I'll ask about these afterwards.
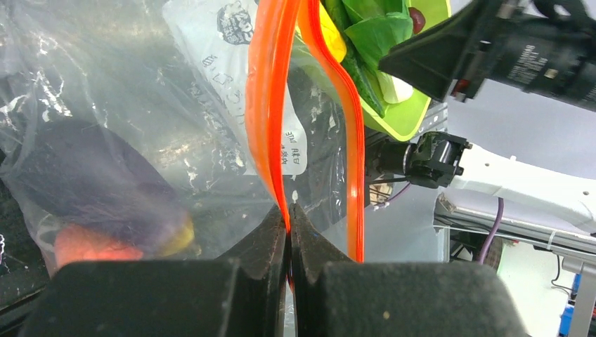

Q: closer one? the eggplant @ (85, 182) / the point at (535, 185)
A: The eggplant @ (85, 182)
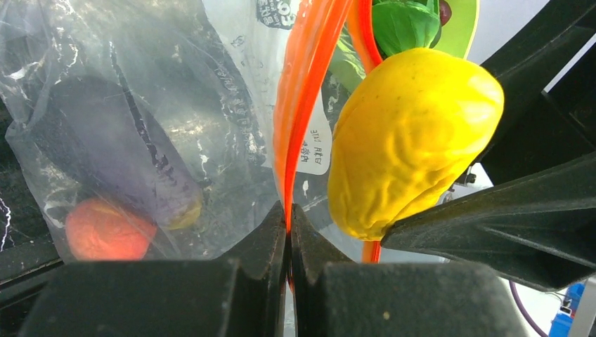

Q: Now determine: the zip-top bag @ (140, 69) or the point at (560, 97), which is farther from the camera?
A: The zip-top bag @ (140, 69)
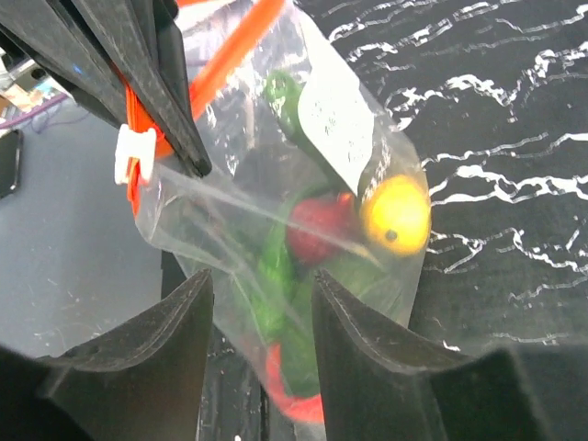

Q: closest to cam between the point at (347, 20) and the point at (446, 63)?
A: The point at (446, 63)
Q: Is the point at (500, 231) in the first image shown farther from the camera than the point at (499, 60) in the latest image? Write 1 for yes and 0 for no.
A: 1
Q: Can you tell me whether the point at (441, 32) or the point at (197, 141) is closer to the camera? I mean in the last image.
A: The point at (197, 141)
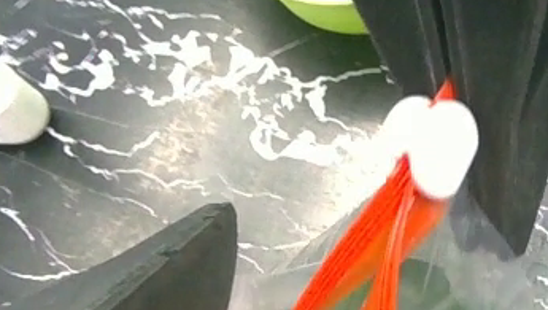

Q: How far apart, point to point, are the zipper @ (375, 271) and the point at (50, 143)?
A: 34.0 cm
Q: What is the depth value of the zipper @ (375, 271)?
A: 11.4 cm
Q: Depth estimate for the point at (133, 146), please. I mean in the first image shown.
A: 29.6 cm
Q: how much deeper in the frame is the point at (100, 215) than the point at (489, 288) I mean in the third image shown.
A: 21.4 cm
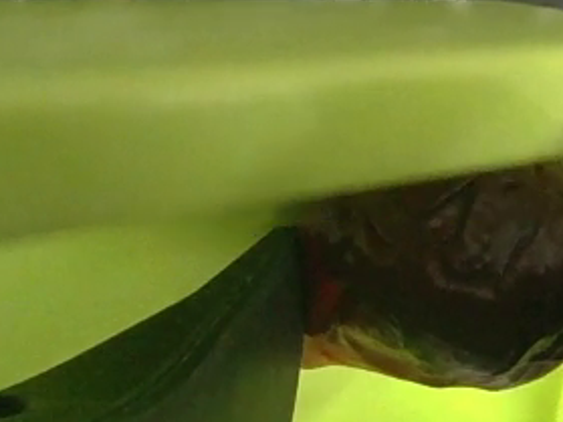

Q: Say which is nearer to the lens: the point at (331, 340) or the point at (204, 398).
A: The point at (204, 398)
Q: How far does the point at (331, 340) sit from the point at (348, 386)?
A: 4.6 cm
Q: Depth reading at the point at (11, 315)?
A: 14.4 cm
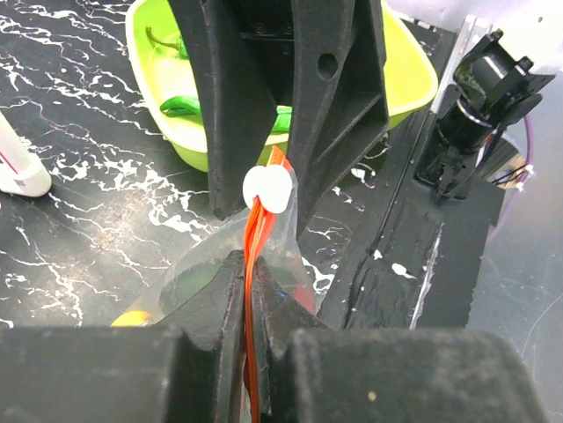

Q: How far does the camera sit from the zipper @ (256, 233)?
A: 12.5 cm
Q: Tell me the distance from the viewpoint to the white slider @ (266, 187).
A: 12.6 cm
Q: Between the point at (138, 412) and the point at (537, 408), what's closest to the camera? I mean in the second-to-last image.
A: The point at (138, 412)
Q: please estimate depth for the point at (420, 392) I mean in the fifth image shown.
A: 19.8 cm
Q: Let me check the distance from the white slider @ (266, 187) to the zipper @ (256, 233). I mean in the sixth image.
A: 1.5 cm
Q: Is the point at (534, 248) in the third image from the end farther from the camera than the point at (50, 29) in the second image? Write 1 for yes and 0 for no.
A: 1
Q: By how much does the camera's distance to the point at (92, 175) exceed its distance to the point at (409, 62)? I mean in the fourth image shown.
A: 29.6 cm
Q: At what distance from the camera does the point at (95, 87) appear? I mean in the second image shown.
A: 25.1 cm
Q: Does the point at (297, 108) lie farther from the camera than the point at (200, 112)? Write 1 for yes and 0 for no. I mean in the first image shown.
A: 1
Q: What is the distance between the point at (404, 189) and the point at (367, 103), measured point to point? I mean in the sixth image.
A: 34.2 cm
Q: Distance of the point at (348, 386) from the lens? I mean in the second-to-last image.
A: 18.6 cm
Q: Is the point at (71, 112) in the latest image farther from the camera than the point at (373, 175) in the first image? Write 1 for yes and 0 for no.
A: 0
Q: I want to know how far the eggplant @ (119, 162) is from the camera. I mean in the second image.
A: 25.0 cm
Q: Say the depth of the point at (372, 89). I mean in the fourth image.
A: 39.5 cm
